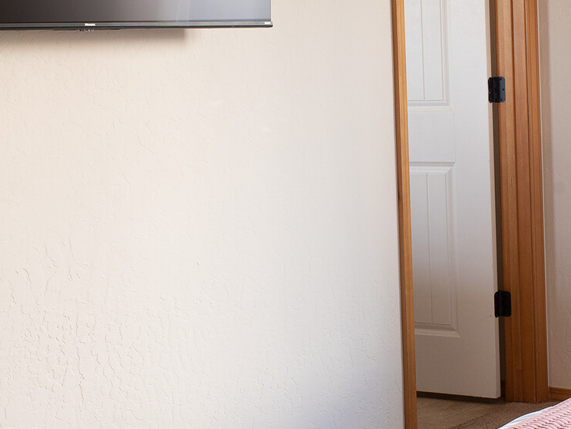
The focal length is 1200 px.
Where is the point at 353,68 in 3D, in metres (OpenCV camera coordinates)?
(0.20, -0.43, 3.52)

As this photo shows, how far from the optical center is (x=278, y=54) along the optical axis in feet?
10.8

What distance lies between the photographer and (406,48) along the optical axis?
4290 millimetres

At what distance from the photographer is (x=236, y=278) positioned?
10.6ft

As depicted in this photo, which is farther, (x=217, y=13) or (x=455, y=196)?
(x=455, y=196)

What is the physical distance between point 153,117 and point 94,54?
0.76 ft

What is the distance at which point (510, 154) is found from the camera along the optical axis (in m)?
4.20

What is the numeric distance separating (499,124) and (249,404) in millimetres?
1498

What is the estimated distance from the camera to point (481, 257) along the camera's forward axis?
4.30 m

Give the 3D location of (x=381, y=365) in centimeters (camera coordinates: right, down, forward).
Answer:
(29, 46, 370)

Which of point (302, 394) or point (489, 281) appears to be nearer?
point (302, 394)

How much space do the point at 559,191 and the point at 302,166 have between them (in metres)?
1.20

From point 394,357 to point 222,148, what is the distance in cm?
97

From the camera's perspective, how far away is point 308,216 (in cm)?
343

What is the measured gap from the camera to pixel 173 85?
304 centimetres

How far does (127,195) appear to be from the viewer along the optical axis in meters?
2.96

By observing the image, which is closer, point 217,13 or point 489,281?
point 217,13

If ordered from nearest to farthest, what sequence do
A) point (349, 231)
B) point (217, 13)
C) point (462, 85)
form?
1. point (217, 13)
2. point (349, 231)
3. point (462, 85)

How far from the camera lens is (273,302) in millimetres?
3340

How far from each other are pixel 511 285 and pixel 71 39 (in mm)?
2063

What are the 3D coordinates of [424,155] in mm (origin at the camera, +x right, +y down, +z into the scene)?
(510, -214, 4382)

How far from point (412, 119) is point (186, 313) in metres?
1.58

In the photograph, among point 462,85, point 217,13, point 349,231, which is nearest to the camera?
point 217,13
